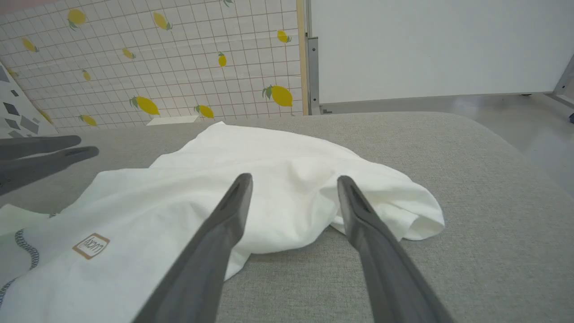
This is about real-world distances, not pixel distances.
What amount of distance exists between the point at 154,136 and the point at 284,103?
0.599 m

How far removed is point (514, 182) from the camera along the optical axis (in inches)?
9.22

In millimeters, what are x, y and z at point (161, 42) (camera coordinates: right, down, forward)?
(-457, -427, 794)

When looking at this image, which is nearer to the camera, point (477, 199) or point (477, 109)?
point (477, 199)

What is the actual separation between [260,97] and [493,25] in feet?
3.239

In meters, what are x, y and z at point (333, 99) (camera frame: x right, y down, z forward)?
(0.232, -0.296, 1.090)

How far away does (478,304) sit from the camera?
0.487 ft

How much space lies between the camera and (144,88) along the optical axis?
2.977ft

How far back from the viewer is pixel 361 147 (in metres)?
0.307

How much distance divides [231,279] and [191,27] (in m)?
0.854

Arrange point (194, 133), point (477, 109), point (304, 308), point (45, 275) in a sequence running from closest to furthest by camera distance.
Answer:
point (304, 308)
point (45, 275)
point (194, 133)
point (477, 109)

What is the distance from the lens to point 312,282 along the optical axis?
0.170 metres

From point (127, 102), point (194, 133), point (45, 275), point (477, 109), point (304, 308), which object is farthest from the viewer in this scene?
point (477, 109)

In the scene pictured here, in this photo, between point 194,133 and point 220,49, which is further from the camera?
point 220,49

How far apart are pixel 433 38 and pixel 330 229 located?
41.67 inches

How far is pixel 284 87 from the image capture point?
87.1cm

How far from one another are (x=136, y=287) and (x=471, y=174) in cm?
35.5

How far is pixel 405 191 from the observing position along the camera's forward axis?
18.9 cm

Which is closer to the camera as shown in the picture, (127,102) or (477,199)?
(477,199)

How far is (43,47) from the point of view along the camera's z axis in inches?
32.16

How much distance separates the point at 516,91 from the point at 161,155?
147.9cm

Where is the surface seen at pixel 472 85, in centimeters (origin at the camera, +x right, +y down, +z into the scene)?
(86.4, -34.4, 100.3)

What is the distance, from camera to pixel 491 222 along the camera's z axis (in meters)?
0.197
